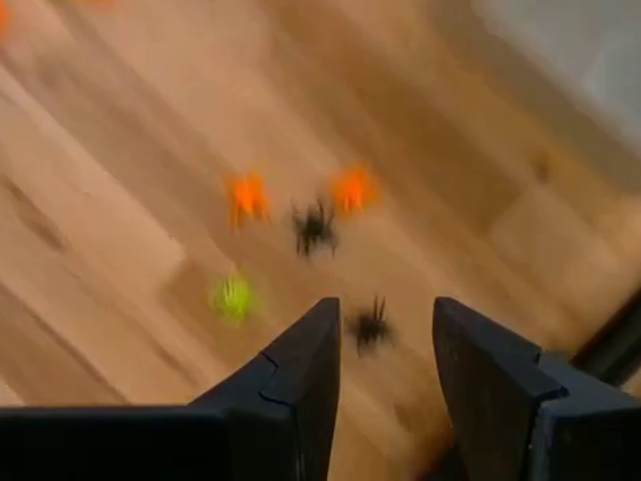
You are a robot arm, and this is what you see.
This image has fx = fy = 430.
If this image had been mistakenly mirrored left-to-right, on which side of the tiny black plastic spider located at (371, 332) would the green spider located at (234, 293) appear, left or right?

Right

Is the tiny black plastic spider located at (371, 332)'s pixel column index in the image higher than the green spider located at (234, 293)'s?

Yes

